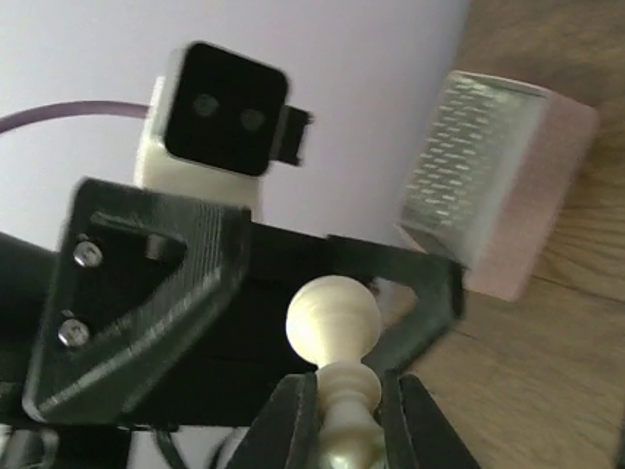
Prompt: What's the depth of the cream pawn at pixel (332, 325) in this frame (centimetres)? Answer in a sentence.
Response: The cream pawn at pixel (332, 325) lies at roughly 11.1 cm from the camera.

Prompt: What's the depth of the spot at (443, 437) in this frame (centimetres)? Answer in a sentence.
Response: The spot at (443, 437) lies at roughly 7.0 cm from the camera.

Prompt: What's the depth of the spot at (276, 279) in this frame (centimetres)? Answer in a sentence.
Response: The spot at (276, 279) lies at roughly 20.2 cm from the camera.

